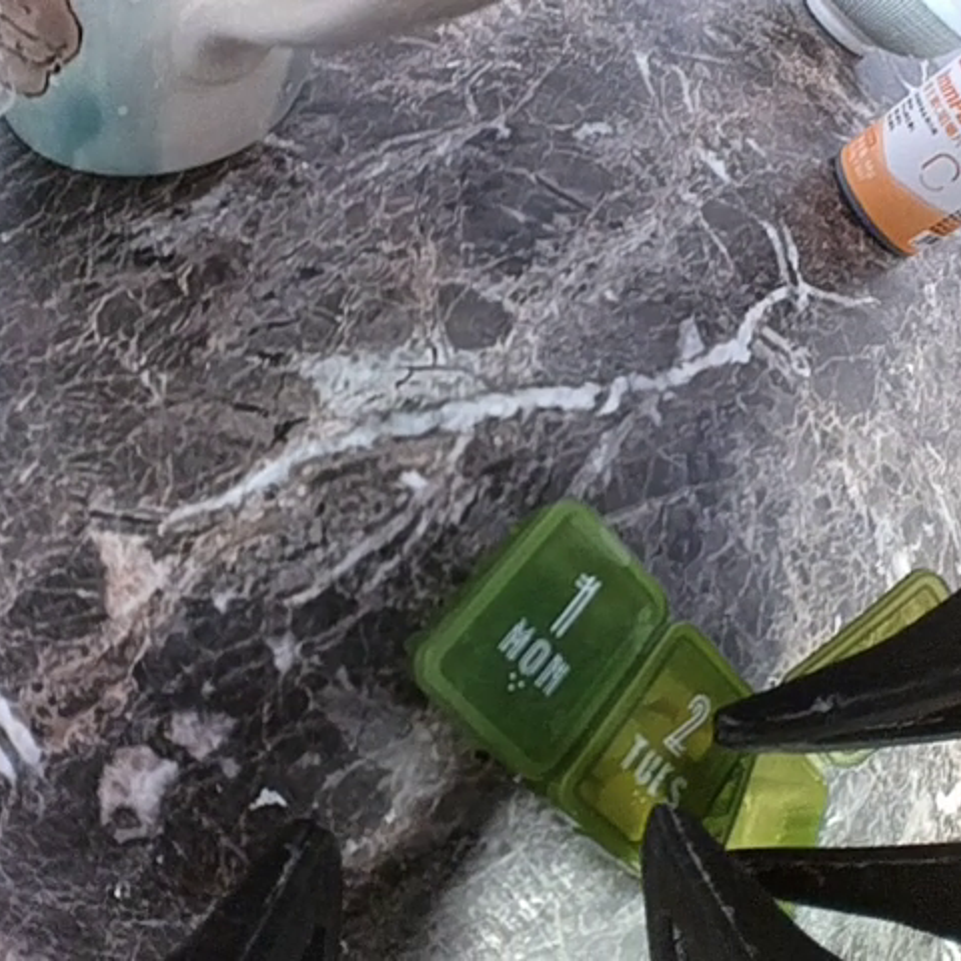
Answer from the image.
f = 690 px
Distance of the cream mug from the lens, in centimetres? 9.6 centimetres.
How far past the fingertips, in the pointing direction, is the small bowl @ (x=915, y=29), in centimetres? 24.8 centimetres.
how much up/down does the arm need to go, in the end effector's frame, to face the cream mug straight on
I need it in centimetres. 11.1 centimetres up.
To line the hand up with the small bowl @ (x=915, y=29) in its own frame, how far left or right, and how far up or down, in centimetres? 21.3 centimetres to the right, 19.5 centimetres up.
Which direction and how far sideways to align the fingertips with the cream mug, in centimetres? 6.3 centimetres to the left.
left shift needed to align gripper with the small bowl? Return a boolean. False
